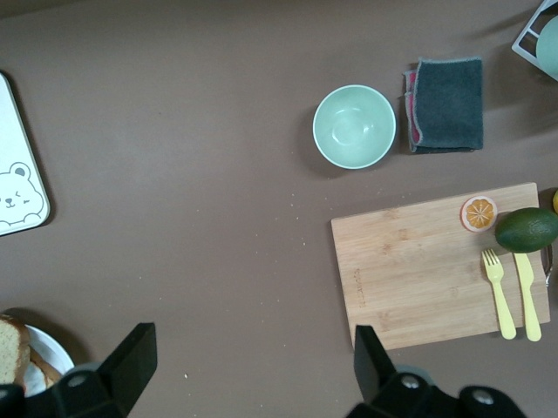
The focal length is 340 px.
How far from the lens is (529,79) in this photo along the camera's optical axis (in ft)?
1.72

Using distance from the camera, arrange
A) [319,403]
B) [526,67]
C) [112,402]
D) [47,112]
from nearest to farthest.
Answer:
[112,402]
[526,67]
[47,112]
[319,403]

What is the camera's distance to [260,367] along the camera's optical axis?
598mm

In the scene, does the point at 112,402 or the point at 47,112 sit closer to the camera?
the point at 112,402

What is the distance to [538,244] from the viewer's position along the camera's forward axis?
484 millimetres

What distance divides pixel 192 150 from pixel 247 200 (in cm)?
12.3

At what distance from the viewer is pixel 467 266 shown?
0.55 metres

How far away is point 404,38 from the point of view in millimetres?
523

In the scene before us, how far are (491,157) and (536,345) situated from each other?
0.34 m

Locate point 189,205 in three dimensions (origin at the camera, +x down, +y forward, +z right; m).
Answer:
(-0.008, 0.567, -0.154)

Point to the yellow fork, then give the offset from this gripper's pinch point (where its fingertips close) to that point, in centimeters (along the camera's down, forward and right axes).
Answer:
(499, 292), offset (7.4, 38.4, 36.8)

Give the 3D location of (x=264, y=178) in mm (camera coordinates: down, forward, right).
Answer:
(-52, 557, -27)

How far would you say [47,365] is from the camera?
59.1cm

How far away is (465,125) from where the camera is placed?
51.0cm

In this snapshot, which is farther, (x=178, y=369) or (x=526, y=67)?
(x=178, y=369)

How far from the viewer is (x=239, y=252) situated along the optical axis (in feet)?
1.88

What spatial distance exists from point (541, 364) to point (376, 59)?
0.59 meters

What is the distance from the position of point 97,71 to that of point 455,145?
580mm
